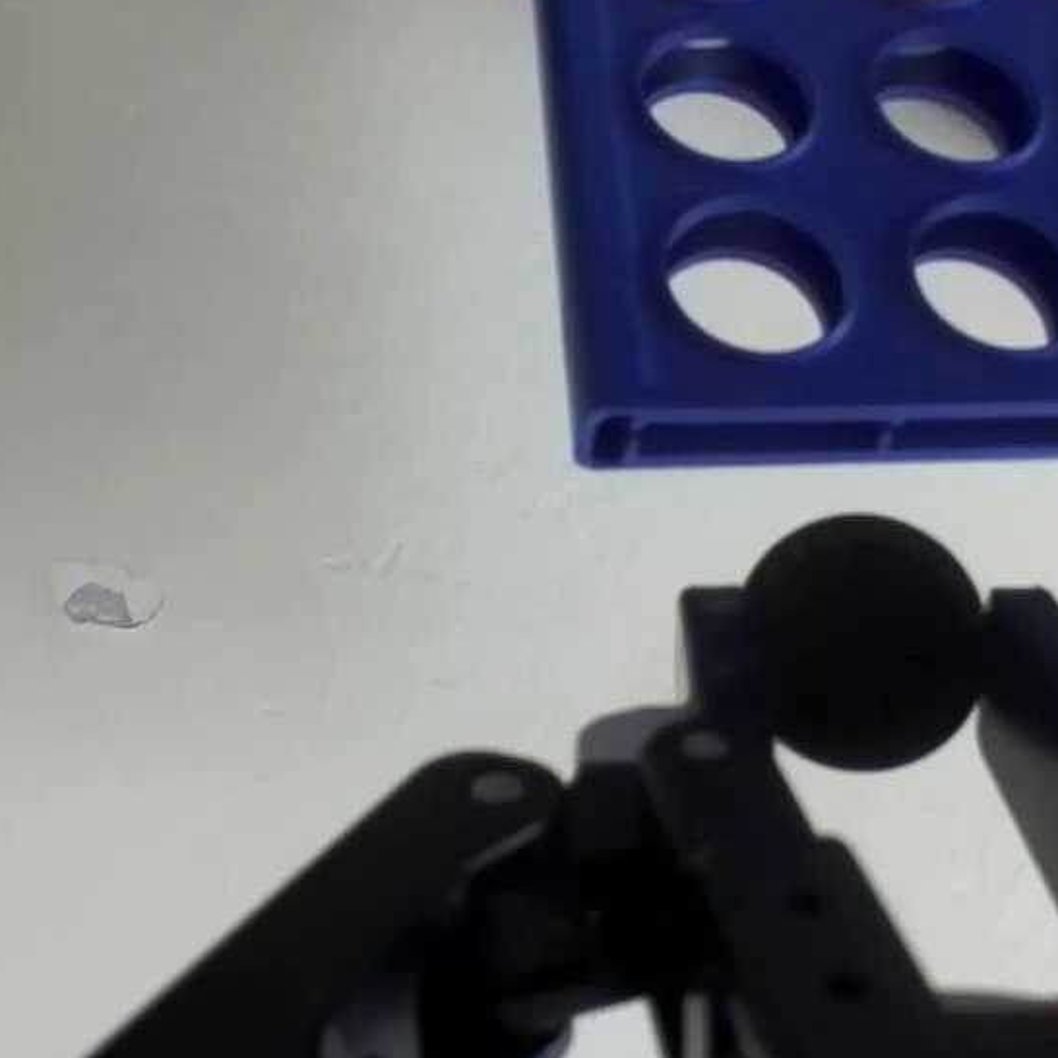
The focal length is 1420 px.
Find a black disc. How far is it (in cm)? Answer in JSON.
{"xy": [865, 601], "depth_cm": 16.5}
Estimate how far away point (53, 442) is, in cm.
28.0
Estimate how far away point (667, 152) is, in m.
0.188
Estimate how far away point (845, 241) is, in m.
0.187
